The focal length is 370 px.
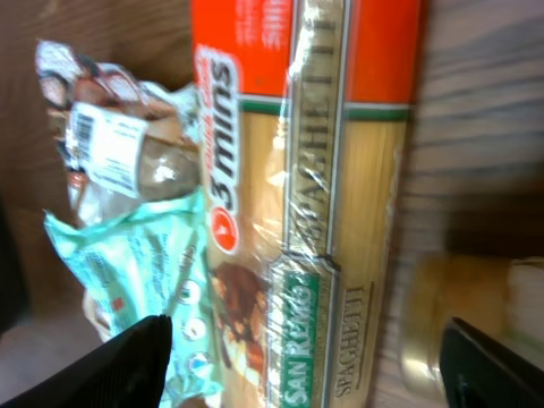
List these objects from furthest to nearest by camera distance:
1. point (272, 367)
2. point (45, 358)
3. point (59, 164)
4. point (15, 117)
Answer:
point (45, 358)
point (15, 117)
point (59, 164)
point (272, 367)

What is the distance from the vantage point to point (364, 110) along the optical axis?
0.112m

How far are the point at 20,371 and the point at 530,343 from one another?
24.99 inches

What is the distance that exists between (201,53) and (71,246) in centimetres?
11.7

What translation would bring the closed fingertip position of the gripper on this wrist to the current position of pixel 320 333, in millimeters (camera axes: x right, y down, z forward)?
(11, 16, 46)

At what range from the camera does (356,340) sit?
0.481ft

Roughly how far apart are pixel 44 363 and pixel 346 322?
1.548ft

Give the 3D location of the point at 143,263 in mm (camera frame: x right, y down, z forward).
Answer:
(-59, 27, 174)

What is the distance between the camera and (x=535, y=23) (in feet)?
0.337

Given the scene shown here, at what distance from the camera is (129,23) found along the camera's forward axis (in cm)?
21.7

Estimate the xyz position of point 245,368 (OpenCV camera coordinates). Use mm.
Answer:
(-11, 70, 157)

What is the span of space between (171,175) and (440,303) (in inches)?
5.19

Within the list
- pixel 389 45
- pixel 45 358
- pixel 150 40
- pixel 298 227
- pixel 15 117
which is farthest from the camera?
pixel 45 358

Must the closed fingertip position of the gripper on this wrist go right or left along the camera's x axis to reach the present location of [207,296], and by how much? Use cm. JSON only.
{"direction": "left", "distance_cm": 3.6}

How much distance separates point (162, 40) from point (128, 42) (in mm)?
31

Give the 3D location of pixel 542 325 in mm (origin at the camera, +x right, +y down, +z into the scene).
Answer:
(95, 43, 121)

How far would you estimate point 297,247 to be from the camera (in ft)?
0.423

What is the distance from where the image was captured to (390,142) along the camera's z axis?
0.119 meters

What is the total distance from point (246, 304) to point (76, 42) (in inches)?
8.63

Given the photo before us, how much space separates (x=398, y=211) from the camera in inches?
5.65

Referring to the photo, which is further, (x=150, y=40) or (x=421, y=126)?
(x=150, y=40)

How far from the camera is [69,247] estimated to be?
7.33 inches

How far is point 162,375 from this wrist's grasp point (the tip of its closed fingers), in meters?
0.036

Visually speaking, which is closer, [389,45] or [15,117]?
[389,45]

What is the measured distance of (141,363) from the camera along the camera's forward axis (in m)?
0.083

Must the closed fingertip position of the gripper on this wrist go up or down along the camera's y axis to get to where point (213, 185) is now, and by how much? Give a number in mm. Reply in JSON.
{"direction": "up", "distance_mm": 41}

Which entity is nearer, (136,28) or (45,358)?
(136,28)
